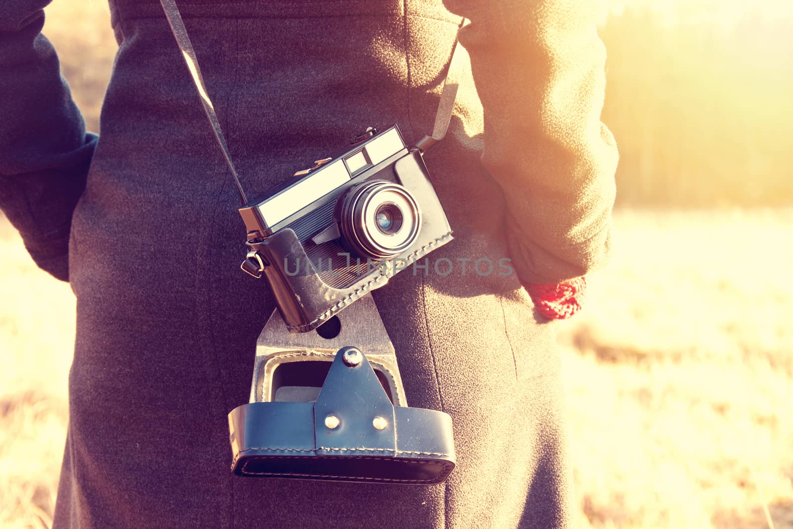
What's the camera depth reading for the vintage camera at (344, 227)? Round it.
62 centimeters

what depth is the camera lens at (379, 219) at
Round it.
63 centimeters

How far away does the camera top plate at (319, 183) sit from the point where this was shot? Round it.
63 centimeters

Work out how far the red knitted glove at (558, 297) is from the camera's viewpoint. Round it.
68 centimeters

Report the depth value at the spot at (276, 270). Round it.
61 centimeters

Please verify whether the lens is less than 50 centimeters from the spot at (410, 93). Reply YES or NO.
NO

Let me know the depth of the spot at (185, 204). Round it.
64 centimeters

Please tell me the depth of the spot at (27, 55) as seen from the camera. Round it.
71 centimeters

